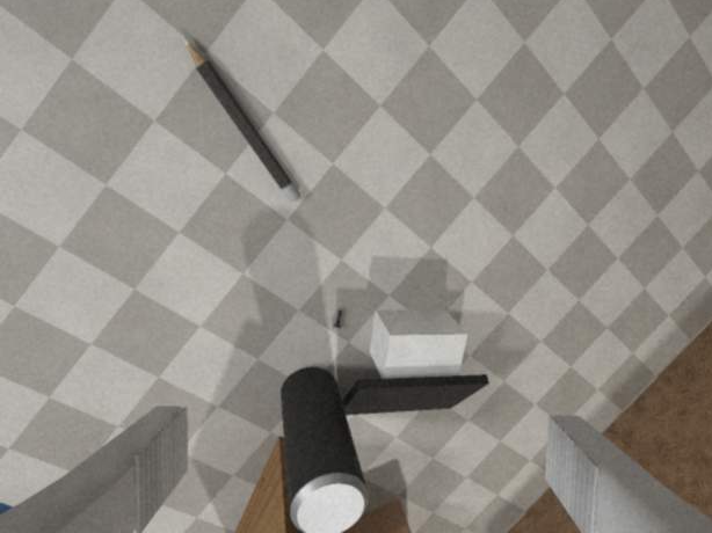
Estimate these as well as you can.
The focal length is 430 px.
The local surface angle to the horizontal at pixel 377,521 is 90 deg.
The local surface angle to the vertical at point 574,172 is 90 deg.
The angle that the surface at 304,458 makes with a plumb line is 0 deg.
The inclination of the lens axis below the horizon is 66 deg.
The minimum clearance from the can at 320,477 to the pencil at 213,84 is 15.5 centimeters.
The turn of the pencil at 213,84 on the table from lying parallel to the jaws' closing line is 58 deg.
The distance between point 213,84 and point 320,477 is 27.4 centimeters.
